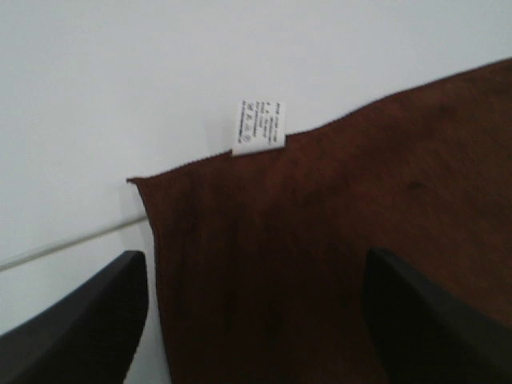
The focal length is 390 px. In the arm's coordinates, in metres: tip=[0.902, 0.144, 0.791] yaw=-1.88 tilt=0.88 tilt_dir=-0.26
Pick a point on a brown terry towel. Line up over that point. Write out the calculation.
Brown terry towel: at (266, 235)
Where the gripper would land: (260, 323)
Offset right in the picture ≈ 0.004 m
Offset up in the picture ≈ 0.044 m
Picture right, in the arm's axes = (cos(yaw), sin(yaw)) = (cos(-1.88), sin(-1.88)) = (-0.304, -0.953)
Picture up, in the arm's axes = (-sin(yaw), cos(yaw)) = (0.953, -0.304)
Move = offset right × picture right + offset up × picture up = 0.004 × (-0.304, -0.953) + 0.044 × (0.953, -0.304) = (0.041, -0.017) m
Target = tip + move = (0.902, 0.144) + (0.041, -0.017) = (0.943, 0.127) m
Distance to move = √(0.041² + (-0.017)²) = 0.044 m
Lined up to begin with (within 0.02 m)? 0.044 ≥ 0.02, so no
